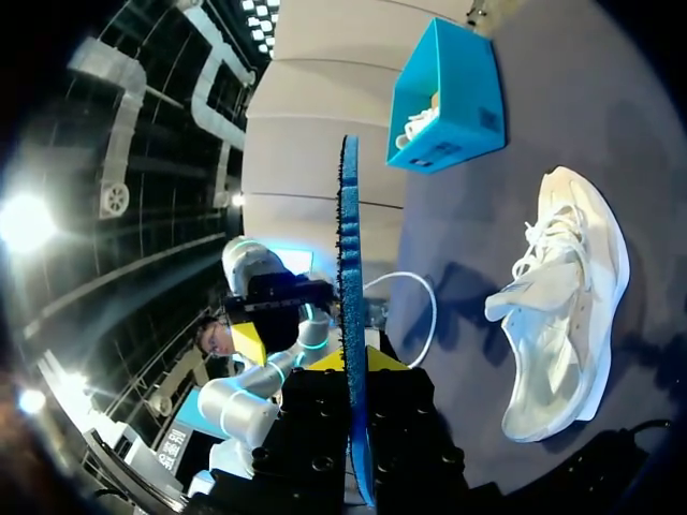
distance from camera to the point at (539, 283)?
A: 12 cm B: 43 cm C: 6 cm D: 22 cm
A

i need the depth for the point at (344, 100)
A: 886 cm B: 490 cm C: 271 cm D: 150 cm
D

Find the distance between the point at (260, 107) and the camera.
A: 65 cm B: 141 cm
B

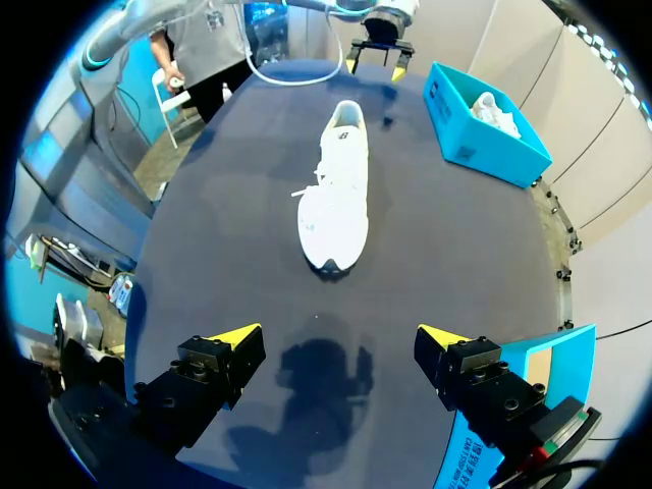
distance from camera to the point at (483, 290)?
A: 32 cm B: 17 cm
A

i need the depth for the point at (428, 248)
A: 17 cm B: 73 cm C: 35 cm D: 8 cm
C

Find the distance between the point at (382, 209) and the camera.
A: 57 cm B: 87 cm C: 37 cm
C

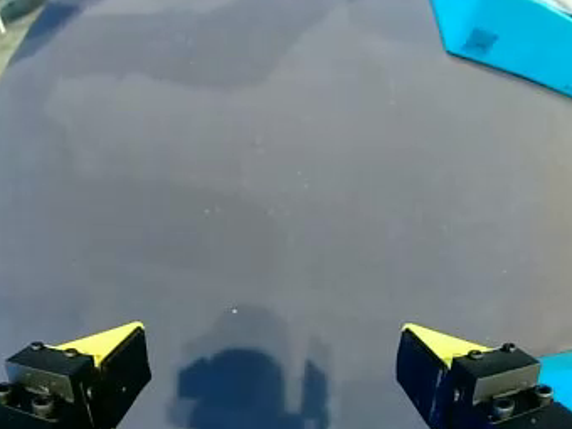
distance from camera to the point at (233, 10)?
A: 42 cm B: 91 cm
A

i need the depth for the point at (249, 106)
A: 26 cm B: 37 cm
B

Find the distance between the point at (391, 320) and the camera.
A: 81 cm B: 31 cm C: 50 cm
B

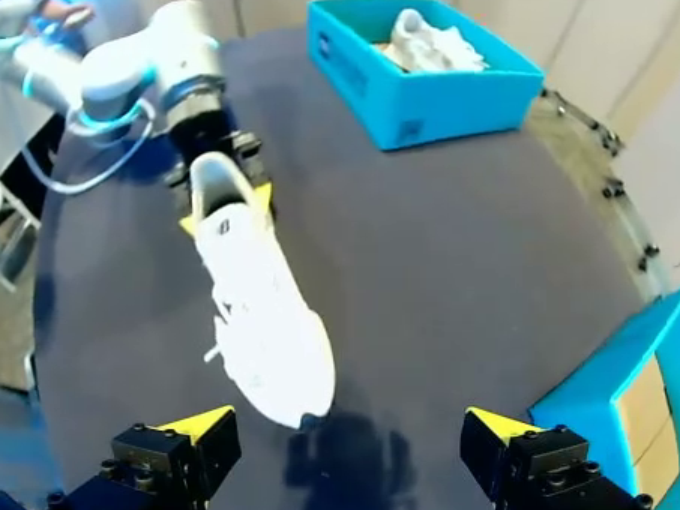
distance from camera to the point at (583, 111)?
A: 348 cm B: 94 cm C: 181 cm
C

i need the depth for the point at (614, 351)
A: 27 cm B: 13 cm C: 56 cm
A

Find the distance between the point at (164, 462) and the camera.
6 cm

